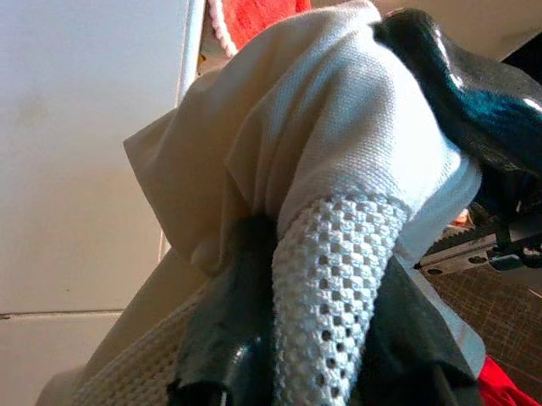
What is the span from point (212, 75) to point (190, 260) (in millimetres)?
60

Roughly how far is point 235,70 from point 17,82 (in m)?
0.185

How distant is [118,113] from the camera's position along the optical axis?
237 mm

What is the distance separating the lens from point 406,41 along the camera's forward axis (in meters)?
0.078

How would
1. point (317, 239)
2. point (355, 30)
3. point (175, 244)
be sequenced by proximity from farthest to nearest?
point (175, 244), point (355, 30), point (317, 239)

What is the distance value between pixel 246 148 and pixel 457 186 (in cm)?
5.3

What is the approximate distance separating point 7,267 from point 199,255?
0.201 metres

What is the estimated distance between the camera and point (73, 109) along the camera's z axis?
0.224m

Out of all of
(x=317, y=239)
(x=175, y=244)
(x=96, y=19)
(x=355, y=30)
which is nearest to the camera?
(x=317, y=239)

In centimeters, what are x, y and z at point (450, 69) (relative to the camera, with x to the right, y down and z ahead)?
(3.8, -2.8, 7.3)

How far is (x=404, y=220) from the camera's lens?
61 mm

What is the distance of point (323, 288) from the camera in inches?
2.19

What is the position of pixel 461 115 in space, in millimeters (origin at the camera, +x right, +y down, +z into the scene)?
(40, -19, 74)

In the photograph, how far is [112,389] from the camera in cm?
8.4

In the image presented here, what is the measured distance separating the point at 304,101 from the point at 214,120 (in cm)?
3.5

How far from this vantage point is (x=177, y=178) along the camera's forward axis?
0.367ft

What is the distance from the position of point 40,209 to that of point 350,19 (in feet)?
0.782

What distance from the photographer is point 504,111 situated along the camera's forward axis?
76 millimetres

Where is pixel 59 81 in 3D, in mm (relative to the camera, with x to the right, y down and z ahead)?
(-135, -76, 216)

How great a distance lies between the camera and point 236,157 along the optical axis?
90mm

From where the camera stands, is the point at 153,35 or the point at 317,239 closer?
the point at 317,239

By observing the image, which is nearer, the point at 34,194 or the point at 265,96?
the point at 265,96

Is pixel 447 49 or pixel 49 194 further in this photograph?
pixel 49 194
